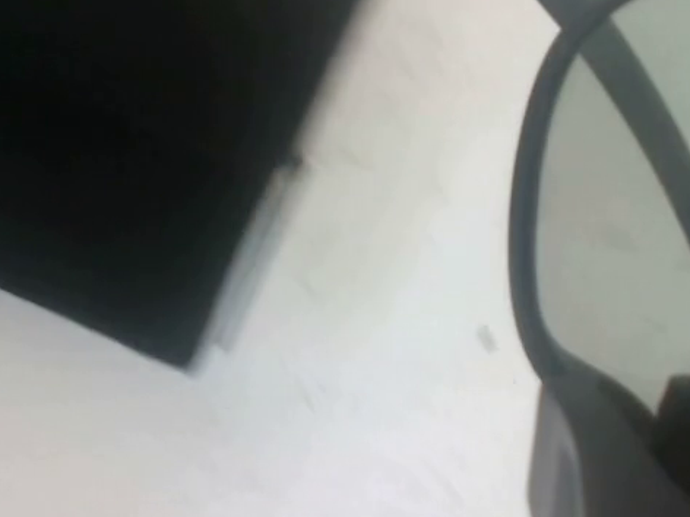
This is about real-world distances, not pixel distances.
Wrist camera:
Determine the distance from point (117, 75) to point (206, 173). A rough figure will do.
Straight line: 3cm.
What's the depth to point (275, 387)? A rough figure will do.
About 27cm.
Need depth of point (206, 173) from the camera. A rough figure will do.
It's 23cm away.
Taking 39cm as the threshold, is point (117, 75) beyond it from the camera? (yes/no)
No.
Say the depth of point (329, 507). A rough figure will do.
Estimated at 28cm.
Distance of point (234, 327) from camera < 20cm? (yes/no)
No.
